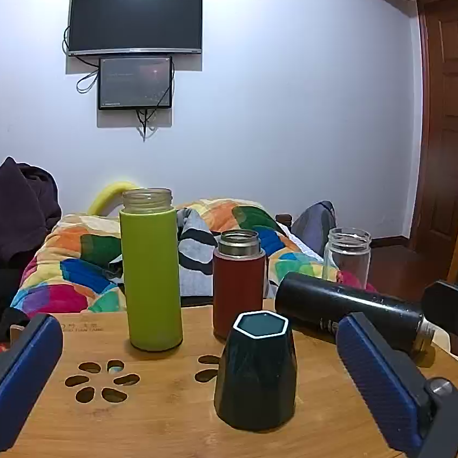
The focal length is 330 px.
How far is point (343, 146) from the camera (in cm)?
209.3
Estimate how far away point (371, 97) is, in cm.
204.3
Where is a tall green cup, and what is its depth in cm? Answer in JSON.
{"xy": [147, 217], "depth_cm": 33.2}
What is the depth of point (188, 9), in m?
1.612
